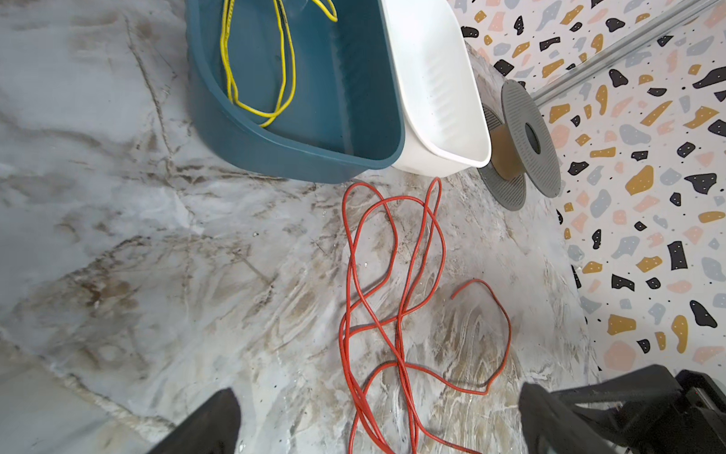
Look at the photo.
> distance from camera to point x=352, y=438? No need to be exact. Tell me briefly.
About 23cm from the camera.
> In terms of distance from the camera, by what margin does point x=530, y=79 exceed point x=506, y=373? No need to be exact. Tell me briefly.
Looks like 37cm.
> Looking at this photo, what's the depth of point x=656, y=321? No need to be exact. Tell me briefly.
Estimated at 59cm.
